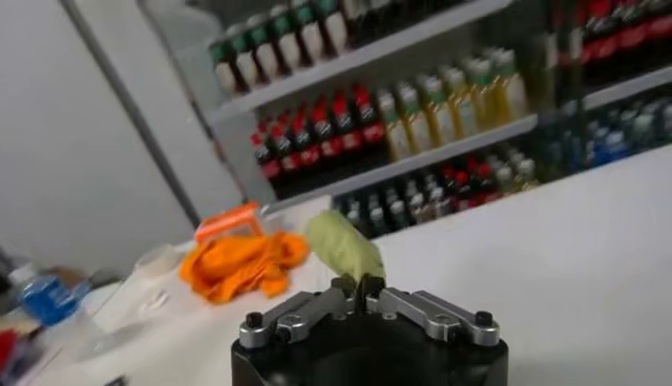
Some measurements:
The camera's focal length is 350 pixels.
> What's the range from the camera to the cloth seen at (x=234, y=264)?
~26.5 inches.
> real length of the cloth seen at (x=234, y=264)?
~9.4 inches.
